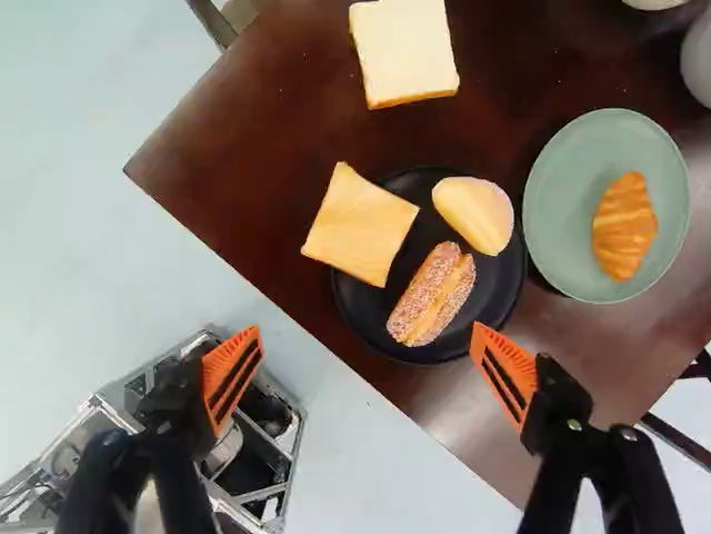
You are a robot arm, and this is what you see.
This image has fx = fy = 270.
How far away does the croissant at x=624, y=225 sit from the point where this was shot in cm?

32.6

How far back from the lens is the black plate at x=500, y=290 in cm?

35.3

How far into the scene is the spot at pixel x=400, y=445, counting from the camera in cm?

116.1

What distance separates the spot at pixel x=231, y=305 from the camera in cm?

100.2

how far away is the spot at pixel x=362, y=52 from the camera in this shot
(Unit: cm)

29.5

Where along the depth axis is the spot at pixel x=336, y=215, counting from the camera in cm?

30.0

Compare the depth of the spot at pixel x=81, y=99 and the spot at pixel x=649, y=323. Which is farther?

spot at pixel x=81, y=99

